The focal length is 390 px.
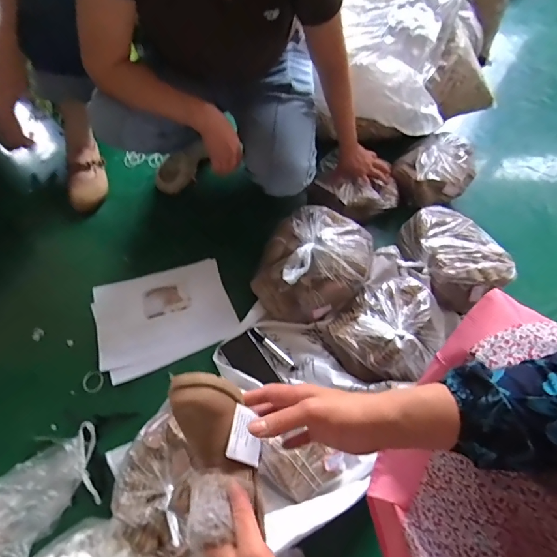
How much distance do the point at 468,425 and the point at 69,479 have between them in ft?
2.38

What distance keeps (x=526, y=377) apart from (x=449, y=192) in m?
0.77

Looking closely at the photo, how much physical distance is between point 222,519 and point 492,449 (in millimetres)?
251

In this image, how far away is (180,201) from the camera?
1134 mm

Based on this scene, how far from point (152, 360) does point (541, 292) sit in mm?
1026

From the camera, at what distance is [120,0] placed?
63.9 cm

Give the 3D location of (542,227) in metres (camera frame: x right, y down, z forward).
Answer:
(0.786, -0.152, 1.174)

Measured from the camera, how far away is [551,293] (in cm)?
106.4

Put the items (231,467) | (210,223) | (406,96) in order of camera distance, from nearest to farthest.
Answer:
(231,467)
(406,96)
(210,223)

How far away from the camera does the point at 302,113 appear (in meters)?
0.88

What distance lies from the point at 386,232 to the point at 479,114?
1.630 ft

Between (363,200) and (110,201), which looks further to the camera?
(110,201)

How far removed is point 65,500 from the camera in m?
0.73

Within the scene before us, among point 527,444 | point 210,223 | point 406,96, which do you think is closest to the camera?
point 527,444

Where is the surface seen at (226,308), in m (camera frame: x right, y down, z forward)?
(-0.124, 0.071, 0.948)

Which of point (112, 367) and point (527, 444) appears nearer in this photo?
point (527, 444)

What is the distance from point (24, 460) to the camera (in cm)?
78.1

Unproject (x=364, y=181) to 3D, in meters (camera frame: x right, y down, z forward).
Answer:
(0.221, -0.250, 1.019)

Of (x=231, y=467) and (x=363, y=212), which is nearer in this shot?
(x=231, y=467)

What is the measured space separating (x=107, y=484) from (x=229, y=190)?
2.498 feet

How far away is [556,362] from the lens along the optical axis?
0.36 m

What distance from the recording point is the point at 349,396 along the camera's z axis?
0.39m

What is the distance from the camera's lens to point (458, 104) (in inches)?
45.36
